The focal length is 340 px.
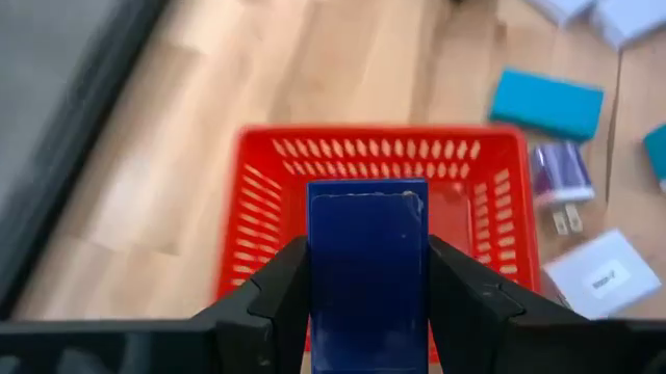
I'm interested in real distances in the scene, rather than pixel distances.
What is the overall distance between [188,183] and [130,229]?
0.05m

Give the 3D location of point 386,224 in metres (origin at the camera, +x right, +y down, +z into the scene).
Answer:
(0.013, 0.009, 0.090)

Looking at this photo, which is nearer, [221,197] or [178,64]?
[221,197]

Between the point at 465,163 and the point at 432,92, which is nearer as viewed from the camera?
the point at 465,163

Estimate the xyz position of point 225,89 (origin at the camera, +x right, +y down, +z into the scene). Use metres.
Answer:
(-0.087, -0.079, 0.265)

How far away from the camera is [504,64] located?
241mm

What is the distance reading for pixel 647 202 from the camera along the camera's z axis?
20.4 cm

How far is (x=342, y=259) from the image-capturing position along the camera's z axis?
0.09m

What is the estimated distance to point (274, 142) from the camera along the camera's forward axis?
0.633 ft

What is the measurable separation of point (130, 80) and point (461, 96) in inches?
10.43

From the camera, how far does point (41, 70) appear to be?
299 millimetres

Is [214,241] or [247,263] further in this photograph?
[214,241]

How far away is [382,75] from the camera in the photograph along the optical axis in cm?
25.2

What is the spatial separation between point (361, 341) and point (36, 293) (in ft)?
0.87

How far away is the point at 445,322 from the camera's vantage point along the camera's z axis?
82 mm

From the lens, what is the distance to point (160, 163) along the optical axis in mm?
253

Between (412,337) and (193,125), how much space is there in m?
0.23

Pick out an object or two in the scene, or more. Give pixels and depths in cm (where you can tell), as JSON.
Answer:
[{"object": "dark blue flat block", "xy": [366, 239], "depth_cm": 9.0}, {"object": "clear plug", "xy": [563, 178]}, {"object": "red bin", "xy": [260, 208], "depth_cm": 20.2}, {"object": "teal block", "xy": [546, 102], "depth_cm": 21.4}]
